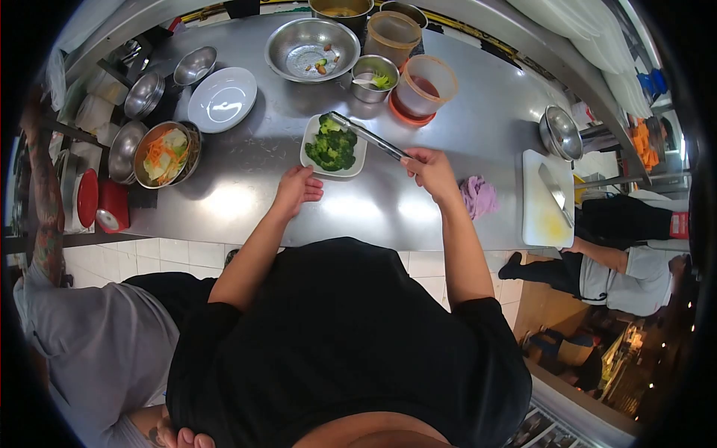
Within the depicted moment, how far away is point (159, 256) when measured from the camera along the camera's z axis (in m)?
1.332

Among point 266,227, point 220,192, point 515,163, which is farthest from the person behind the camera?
point 515,163

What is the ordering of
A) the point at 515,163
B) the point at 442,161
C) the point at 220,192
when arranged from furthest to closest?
the point at 515,163 > the point at 220,192 > the point at 442,161

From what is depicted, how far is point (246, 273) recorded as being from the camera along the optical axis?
35.7 centimetres

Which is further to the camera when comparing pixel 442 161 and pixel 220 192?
pixel 220 192

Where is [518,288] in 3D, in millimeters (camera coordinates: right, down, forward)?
(1562, 633, 1754)

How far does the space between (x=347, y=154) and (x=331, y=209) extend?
0.454 ft

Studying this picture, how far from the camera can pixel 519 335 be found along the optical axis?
6.720 feet

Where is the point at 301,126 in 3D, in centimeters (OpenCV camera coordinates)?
(-14.4, -25.1, 54.5)

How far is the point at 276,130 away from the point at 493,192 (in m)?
0.623

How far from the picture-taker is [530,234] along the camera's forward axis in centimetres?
65.1

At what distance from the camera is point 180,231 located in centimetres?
49.4

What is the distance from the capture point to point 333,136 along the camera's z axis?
51.0cm

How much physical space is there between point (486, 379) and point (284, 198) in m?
0.432

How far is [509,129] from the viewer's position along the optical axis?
66.1cm

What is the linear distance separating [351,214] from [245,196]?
0.892 ft

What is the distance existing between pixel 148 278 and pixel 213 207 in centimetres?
87.4

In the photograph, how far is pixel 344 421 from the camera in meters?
0.122

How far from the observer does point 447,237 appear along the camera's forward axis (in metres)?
0.406

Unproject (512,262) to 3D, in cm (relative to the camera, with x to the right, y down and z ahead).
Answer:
(139.7, 34.8, 169.1)

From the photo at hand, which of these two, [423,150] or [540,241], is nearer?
[423,150]

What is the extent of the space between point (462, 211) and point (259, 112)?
54.7cm
